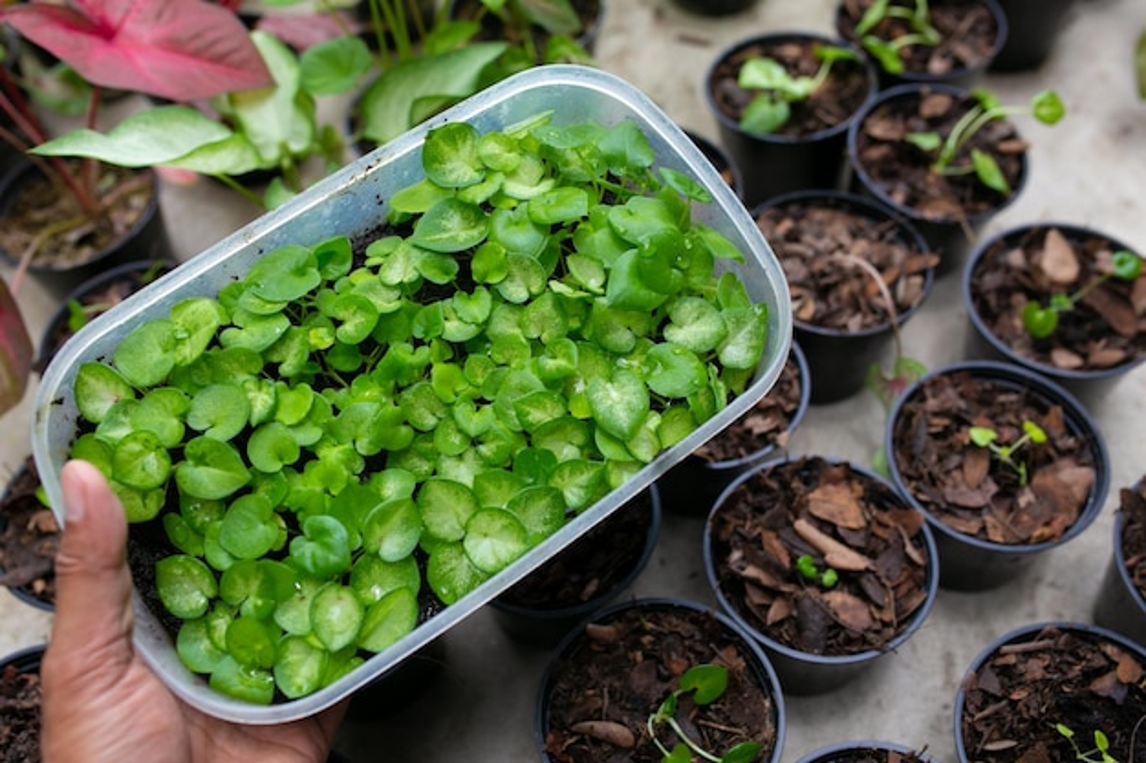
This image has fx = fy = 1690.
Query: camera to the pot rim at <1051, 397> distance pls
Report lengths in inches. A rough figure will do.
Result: 27 inches, roughly.
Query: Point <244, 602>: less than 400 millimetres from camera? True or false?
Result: false
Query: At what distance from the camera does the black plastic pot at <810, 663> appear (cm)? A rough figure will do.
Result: Somewhere near 63 centimetres.
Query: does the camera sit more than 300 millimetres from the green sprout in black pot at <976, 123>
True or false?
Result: true
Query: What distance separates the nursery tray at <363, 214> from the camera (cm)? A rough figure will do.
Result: Estimated at 59 centimetres.
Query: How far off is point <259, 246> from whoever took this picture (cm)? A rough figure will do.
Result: About 58 centimetres.
